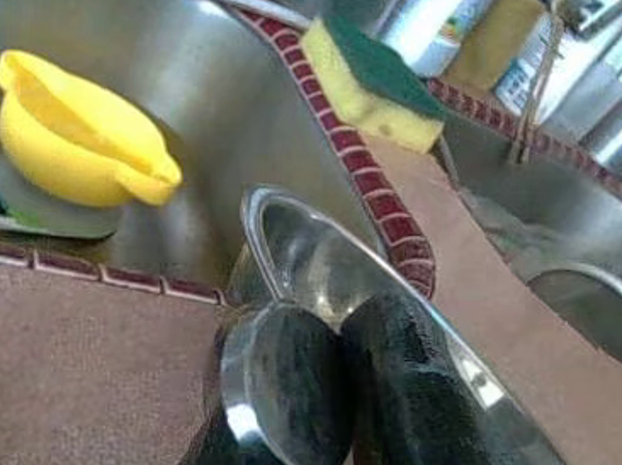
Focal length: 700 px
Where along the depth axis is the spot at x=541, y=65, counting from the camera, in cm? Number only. 69.6
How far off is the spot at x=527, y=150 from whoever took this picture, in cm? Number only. 71.3
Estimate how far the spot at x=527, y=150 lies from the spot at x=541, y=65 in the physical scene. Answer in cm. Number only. 8.3
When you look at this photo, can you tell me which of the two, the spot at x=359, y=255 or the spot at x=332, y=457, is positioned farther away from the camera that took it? spot at x=359, y=255
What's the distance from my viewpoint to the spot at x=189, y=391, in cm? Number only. 18.3
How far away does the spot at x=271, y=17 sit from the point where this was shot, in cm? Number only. 49.5
